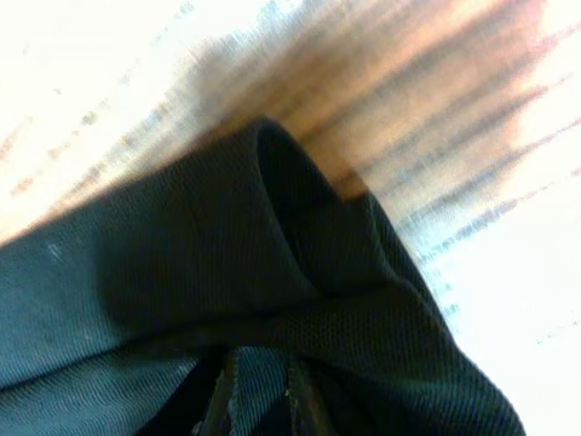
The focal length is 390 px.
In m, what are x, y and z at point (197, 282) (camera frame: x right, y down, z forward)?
(-0.021, 0.014, 0.086)

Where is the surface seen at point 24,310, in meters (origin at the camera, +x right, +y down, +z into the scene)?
(-0.065, 0.023, 0.091)

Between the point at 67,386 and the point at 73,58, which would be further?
the point at 67,386

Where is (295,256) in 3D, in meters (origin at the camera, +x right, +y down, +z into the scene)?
(0.001, 0.008, 0.084)

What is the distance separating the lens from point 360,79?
77 millimetres

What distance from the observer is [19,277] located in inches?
3.54

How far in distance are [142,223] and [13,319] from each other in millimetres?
44

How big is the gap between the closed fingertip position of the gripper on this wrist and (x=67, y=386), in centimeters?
5.1

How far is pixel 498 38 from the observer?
75 mm

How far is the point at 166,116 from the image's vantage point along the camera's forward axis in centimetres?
8.0

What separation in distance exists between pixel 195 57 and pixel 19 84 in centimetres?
3.8

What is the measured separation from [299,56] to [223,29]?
0.015 metres

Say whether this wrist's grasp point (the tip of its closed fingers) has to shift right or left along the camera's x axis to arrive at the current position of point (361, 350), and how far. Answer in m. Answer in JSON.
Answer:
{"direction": "right", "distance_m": 0.021}

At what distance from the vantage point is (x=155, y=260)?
0.086 m

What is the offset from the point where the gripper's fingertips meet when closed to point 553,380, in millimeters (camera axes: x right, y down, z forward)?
(73, 6, 8)

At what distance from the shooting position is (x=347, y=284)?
0.273 ft

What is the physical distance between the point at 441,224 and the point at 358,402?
0.043 metres

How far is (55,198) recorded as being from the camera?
0.086 meters

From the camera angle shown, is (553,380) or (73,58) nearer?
(73,58)

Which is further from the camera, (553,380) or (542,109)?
(553,380)

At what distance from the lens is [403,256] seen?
0.278ft

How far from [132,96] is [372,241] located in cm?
5.7

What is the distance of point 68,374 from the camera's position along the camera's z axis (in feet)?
0.316
